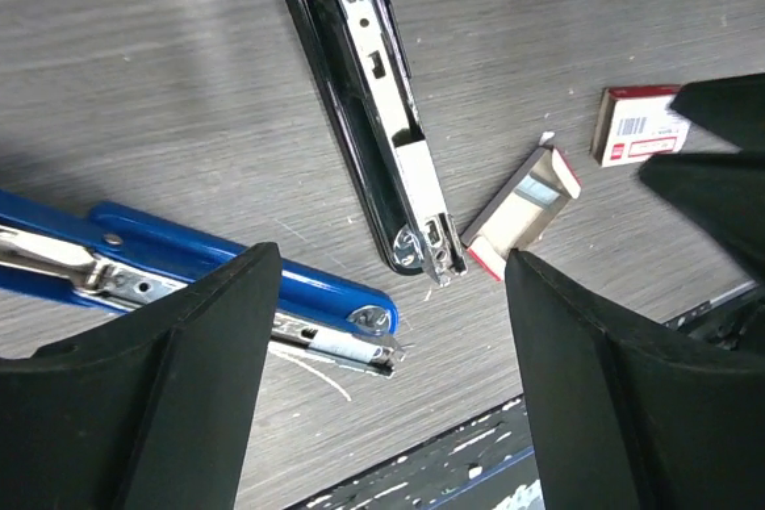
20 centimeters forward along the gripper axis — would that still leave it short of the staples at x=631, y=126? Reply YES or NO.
NO

